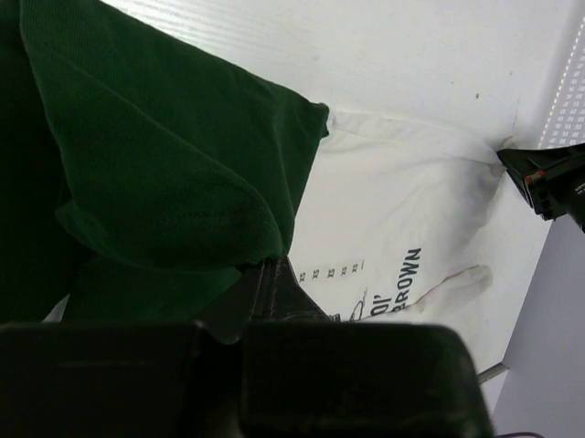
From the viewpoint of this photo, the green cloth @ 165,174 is 15.6 cm away.
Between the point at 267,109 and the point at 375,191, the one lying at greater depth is the point at 375,191.
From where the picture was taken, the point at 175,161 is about 16.0 cm away.
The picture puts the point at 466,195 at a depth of 47.0 cm.
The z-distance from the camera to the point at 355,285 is 39.0 cm.
